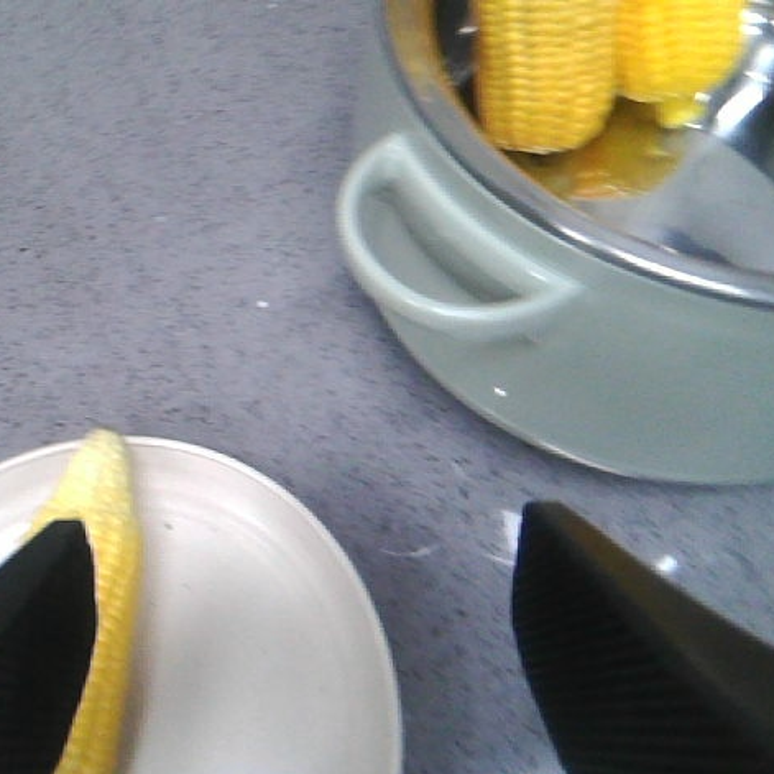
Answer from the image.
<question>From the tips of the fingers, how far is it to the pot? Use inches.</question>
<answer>~5.1 inches</answer>
